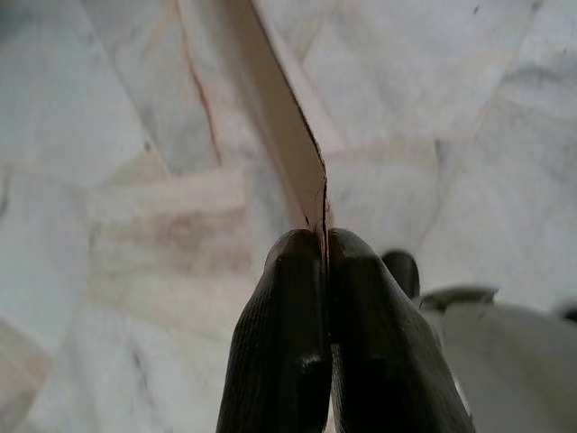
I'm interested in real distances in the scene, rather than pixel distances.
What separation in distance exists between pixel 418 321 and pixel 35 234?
957 millimetres

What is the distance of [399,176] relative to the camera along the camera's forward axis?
64.2 cm

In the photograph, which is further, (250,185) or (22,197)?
(22,197)

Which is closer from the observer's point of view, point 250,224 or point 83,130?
point 250,224

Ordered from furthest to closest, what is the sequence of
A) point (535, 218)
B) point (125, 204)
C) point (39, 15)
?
point (39, 15) > point (125, 204) > point (535, 218)

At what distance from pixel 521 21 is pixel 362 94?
31.4cm

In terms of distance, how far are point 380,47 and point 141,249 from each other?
1.976 ft

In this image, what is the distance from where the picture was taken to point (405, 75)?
2.188ft

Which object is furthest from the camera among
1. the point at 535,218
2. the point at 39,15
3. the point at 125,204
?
the point at 39,15

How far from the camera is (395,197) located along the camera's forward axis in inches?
25.16

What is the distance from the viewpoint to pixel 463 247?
0.618 meters

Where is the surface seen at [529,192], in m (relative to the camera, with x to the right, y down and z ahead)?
(0.410, -0.037, 0.615)

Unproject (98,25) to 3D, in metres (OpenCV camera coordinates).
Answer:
(-0.446, -0.442, 0.851)

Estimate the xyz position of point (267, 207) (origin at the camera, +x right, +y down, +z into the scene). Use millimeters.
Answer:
(-42, -14, 689)

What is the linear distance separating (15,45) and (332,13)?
30.19 inches

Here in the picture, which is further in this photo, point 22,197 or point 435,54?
point 22,197

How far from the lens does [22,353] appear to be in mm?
781

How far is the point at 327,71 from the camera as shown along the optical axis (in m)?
0.686

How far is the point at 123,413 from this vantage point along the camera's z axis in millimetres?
703

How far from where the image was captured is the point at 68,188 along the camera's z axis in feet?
2.653

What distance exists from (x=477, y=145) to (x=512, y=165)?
67 millimetres

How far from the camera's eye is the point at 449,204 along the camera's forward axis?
628mm

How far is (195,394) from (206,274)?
22.7 cm
